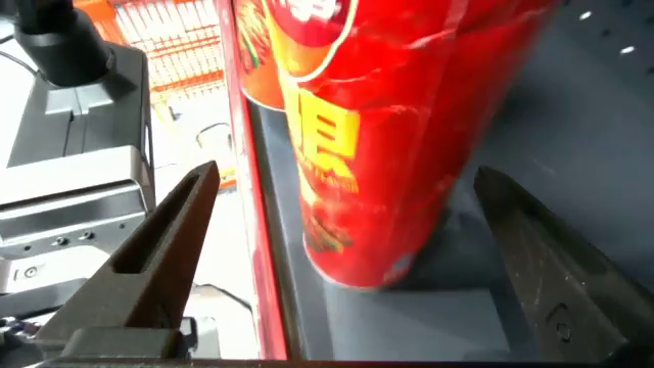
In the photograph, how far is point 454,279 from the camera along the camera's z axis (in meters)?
0.20

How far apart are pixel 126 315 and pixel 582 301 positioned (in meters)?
0.10

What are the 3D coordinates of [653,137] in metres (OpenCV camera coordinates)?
(0.231, -0.032, 0.234)

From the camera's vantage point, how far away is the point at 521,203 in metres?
0.10

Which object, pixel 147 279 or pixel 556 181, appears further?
pixel 556 181

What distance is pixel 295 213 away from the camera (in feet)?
0.73

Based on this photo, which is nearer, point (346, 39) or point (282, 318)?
point (346, 39)

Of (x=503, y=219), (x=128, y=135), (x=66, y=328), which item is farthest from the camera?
(x=128, y=135)

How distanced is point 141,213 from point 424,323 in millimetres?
322

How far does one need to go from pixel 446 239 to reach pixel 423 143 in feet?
0.44

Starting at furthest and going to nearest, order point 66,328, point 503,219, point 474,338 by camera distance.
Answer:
1. point 474,338
2. point 503,219
3. point 66,328

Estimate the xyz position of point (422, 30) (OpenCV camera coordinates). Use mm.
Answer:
(20, -31, 67)

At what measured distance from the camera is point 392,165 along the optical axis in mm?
100

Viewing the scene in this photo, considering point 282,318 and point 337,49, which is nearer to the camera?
point 337,49

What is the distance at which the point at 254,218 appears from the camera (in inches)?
8.62

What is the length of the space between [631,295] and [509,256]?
3.2cm

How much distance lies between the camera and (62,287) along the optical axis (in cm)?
31.0

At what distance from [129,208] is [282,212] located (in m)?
0.24

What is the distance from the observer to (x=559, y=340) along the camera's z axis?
0.261 feet

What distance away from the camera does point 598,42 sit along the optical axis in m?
0.28

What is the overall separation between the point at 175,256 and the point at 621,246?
0.25m

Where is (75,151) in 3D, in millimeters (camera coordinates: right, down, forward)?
(-285, -36, 376)

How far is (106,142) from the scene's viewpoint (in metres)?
0.39
